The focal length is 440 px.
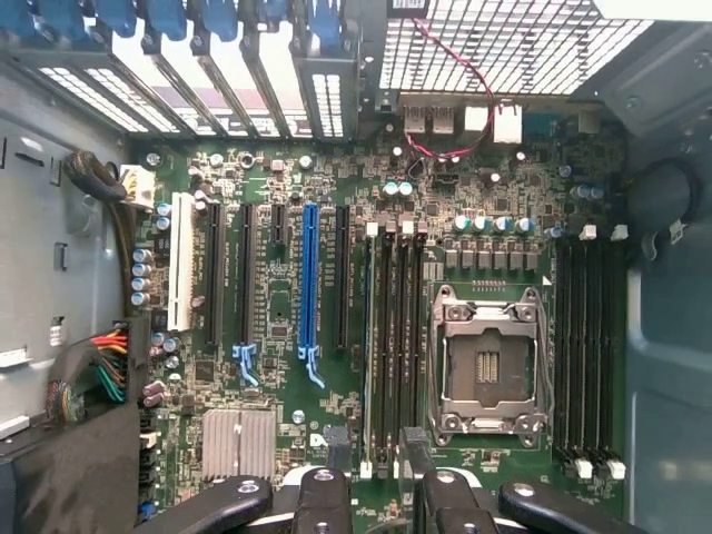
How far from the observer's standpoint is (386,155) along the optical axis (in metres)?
0.289

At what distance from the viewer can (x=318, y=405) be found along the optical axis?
0.284 m

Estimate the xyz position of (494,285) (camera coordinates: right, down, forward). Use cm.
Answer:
(9.1, 0.9, 28.7)

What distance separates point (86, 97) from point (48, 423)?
0.536ft

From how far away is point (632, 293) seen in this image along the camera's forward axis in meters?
0.285

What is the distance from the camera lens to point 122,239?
27.7 cm

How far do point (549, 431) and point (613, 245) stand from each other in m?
0.128

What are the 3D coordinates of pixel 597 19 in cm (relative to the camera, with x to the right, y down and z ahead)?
(10.0, -10.4, 17.9)

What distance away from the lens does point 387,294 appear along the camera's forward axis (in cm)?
28.4

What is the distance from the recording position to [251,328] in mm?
283

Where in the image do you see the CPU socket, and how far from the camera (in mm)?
(490,368), 283 mm

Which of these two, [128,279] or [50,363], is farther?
[128,279]

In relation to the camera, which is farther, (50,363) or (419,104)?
(419,104)

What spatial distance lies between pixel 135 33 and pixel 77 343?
15.5cm

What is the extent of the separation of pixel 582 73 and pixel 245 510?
25.1cm

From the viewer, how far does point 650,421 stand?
263 millimetres

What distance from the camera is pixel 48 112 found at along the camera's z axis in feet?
0.700

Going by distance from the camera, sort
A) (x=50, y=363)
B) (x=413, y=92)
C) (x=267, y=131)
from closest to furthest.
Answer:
(x=50, y=363)
(x=413, y=92)
(x=267, y=131)
